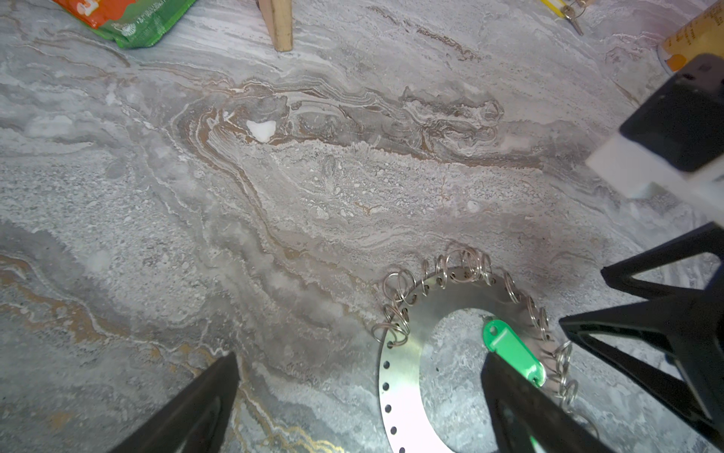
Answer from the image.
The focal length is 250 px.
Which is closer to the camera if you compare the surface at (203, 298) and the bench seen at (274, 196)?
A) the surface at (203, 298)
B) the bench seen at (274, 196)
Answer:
A
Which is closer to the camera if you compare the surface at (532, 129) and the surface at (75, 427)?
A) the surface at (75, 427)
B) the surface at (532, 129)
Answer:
A
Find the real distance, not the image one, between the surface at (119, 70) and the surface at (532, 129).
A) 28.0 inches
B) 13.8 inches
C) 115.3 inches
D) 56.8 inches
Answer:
B
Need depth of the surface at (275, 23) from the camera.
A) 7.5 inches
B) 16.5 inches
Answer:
A
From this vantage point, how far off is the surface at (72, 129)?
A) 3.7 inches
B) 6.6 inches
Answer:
B
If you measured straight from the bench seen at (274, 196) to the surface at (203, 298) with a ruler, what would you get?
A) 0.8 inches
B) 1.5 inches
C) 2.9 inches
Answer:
C
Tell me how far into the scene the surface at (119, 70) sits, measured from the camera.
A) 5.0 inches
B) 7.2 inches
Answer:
B
